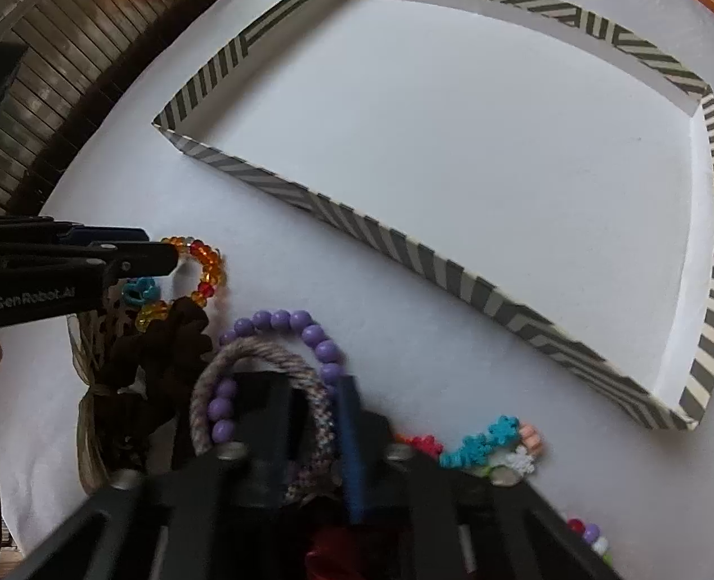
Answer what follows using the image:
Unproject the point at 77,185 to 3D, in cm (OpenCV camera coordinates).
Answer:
(-27.7, -10.9, 25.1)

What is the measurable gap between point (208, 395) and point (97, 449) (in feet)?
0.235

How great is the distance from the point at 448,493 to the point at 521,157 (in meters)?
0.155

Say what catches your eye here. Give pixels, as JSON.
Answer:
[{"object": "woven band", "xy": [257, 351]}]

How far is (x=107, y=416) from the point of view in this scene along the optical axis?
126 millimetres

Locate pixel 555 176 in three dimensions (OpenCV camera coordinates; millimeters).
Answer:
(100, -55, 144)

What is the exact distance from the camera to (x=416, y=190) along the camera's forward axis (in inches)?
6.23

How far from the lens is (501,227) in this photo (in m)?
0.143

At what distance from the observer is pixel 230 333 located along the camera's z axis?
151 millimetres

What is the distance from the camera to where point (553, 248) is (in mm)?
134

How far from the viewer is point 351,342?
0.141 meters

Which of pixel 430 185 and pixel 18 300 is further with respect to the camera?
pixel 430 185

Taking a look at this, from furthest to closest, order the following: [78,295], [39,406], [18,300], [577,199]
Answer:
[39,406] → [577,199] → [78,295] → [18,300]

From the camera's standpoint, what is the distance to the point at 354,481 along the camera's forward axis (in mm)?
71

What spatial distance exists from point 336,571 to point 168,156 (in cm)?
27.6

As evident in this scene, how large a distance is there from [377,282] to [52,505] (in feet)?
0.933

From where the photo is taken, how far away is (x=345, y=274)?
0.152 meters

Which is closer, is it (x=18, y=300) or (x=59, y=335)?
(x=18, y=300)
